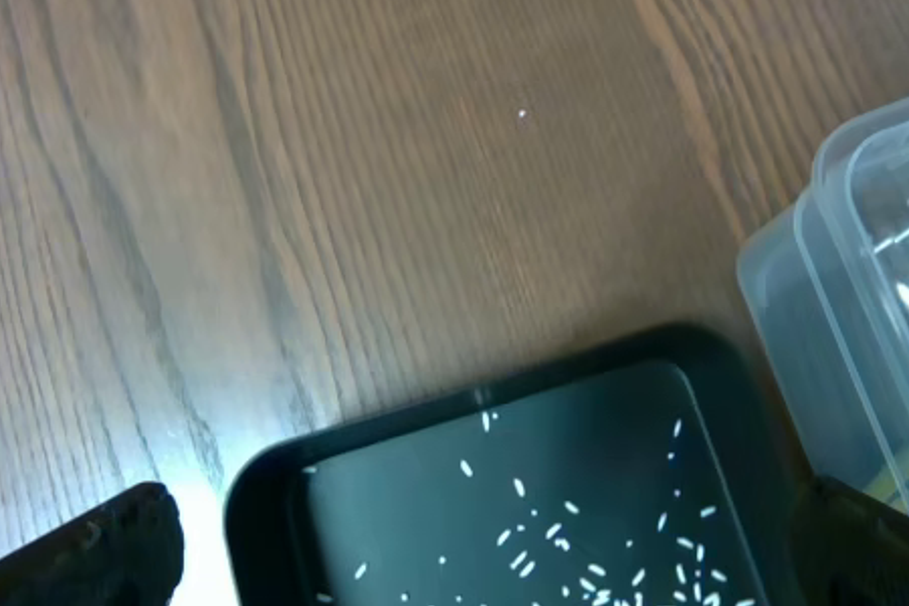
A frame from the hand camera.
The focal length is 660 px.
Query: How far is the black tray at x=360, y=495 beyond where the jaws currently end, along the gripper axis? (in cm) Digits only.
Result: 12.4
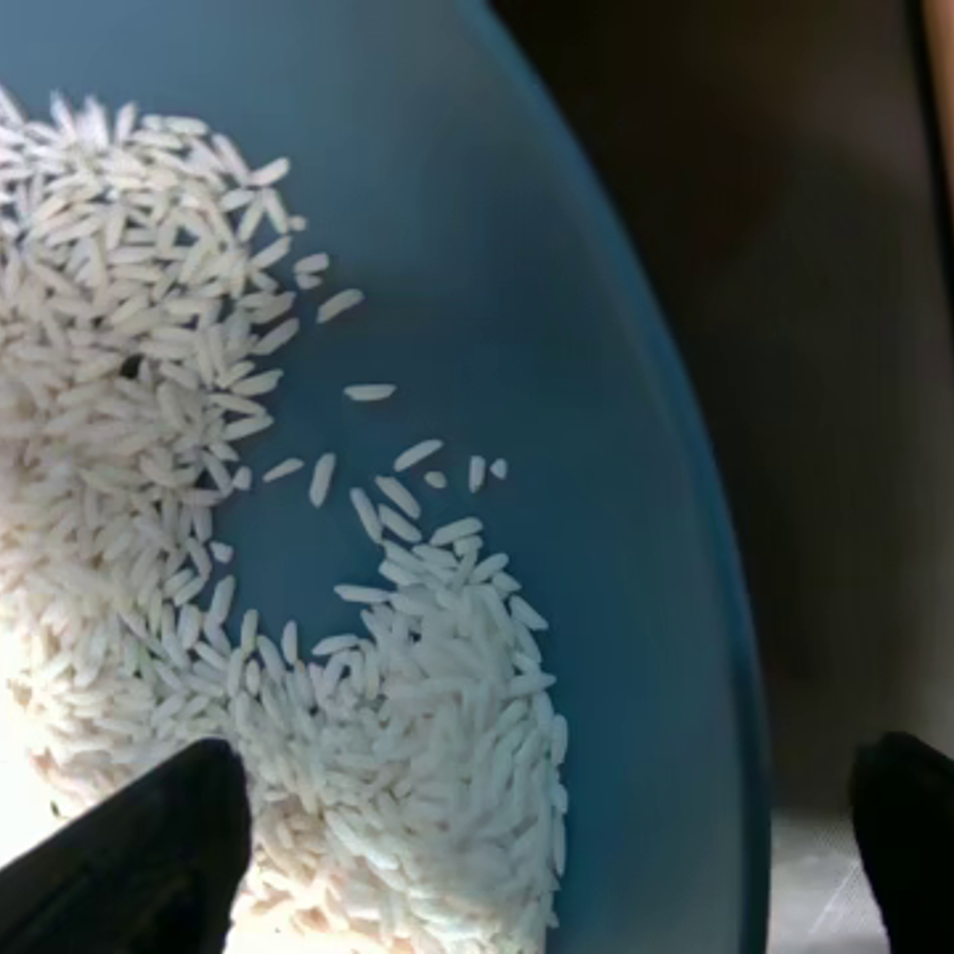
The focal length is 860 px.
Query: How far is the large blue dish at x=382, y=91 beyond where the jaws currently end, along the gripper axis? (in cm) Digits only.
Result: 2.5
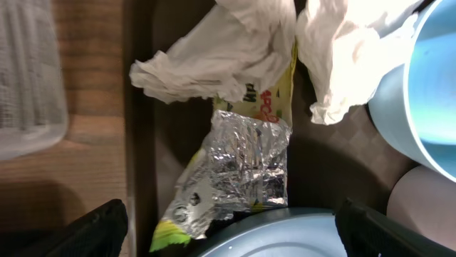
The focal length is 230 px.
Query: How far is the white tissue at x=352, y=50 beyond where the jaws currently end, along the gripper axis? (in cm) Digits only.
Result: 5.3
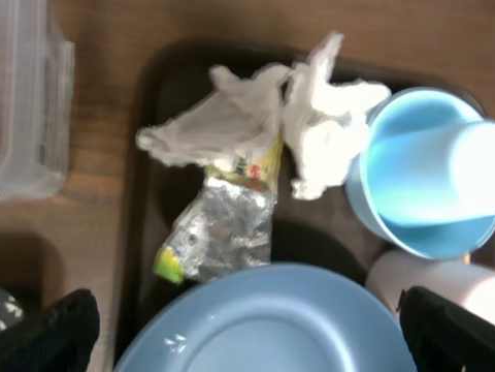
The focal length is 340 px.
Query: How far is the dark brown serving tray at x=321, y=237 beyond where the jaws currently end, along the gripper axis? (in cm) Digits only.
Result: 14.4
